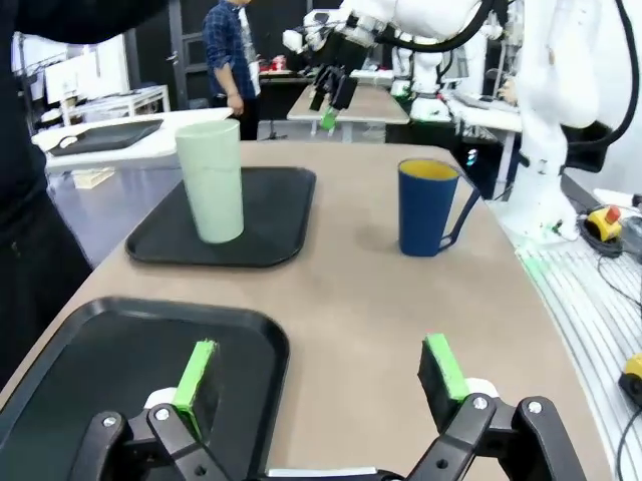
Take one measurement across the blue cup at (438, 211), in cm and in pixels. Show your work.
True size ≈ 12.2 cm
Edges: (438, 161), (438, 252)
Size in pixels = 252 - 161 = 91 px
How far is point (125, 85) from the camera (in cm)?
456.4
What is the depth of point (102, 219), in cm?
250.6
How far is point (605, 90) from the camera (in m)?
2.21
